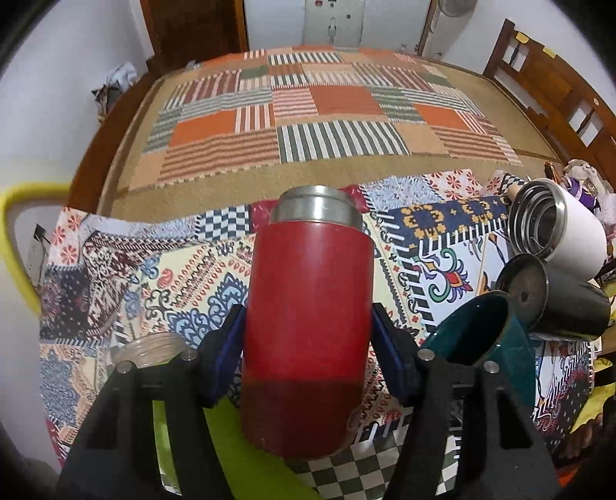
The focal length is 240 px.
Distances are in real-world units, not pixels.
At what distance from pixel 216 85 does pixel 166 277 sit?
734mm

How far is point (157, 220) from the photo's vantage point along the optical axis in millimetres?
387

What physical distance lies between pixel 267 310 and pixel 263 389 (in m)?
0.03

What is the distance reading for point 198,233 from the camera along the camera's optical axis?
37.6cm

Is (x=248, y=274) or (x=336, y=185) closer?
(x=248, y=274)

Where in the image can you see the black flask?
(554,300)

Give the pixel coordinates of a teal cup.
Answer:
(477, 331)

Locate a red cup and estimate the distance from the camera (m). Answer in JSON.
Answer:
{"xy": [308, 319], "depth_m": 0.087}

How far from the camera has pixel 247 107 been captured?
0.53 m

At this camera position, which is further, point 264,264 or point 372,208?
point 372,208

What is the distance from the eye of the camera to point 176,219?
0.39 meters

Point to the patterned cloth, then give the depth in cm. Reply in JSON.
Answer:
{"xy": [173, 281], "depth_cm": 15.9}

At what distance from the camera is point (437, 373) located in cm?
6.2

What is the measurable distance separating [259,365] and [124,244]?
372mm

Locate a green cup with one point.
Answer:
(239,454)

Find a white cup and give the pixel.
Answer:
[558,231]

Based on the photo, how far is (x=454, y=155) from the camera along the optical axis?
0.48m

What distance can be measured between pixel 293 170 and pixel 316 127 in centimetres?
14.8

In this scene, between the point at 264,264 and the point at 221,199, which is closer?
the point at 264,264

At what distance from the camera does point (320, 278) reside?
0.305 feet

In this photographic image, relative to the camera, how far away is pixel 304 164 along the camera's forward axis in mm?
444

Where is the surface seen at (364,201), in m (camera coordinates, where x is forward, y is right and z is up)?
(0.403, 0.098, 0.081)

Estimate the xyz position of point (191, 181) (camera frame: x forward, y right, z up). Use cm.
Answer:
(42.6, -23.9, 13.4)
